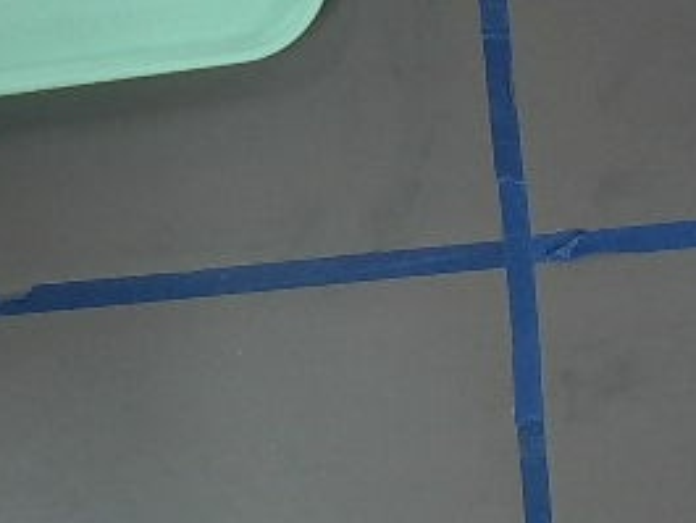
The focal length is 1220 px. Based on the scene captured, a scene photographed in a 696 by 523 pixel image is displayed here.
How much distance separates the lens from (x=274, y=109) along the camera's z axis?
43.2 cm

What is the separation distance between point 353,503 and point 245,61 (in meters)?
0.16

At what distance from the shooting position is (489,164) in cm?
43.1

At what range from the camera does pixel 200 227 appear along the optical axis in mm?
437

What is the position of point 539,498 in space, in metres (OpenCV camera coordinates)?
(0.071, 0.087, 0.443)

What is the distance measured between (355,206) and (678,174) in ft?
0.38

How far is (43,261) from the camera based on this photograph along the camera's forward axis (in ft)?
1.44

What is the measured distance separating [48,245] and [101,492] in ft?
0.30

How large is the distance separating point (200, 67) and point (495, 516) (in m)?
0.19

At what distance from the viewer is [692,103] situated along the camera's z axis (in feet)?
1.40

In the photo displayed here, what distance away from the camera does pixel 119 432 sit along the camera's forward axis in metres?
0.45

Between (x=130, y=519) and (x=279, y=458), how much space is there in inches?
2.32

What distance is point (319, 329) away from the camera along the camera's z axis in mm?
440

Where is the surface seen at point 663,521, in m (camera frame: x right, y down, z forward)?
(0.117, 0.096, 0.442)

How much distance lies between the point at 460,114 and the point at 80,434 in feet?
0.59

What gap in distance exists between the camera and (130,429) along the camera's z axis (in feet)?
1.46

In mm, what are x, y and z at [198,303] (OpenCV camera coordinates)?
(-53, 15, 440)

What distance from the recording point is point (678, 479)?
441mm
